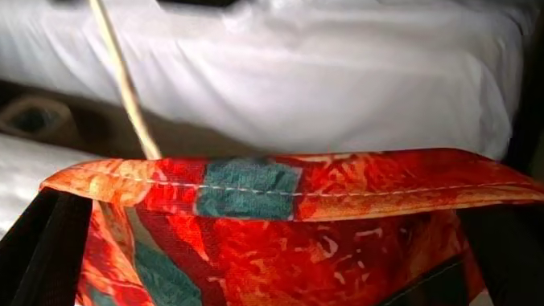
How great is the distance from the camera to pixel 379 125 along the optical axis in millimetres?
1163

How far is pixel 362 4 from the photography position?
1.210 metres

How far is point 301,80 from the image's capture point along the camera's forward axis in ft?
3.848

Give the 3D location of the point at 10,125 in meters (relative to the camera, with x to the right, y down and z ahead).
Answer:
(-0.761, -0.081, 1.459)

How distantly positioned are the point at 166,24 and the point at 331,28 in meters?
0.401

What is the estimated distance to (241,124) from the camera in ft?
4.331

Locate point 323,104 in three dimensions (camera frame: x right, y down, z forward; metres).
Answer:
(0.108, -0.105, 1.187)

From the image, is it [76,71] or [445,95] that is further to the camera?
[76,71]

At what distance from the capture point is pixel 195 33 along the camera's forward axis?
124.3 cm

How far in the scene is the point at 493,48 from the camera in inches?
41.87

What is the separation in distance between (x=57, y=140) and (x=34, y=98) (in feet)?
0.650

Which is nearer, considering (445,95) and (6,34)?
(445,95)

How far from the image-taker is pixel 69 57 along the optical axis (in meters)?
1.417

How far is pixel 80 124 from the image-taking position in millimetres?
1599

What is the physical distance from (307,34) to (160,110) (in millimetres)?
473

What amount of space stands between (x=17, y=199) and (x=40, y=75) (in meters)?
0.867
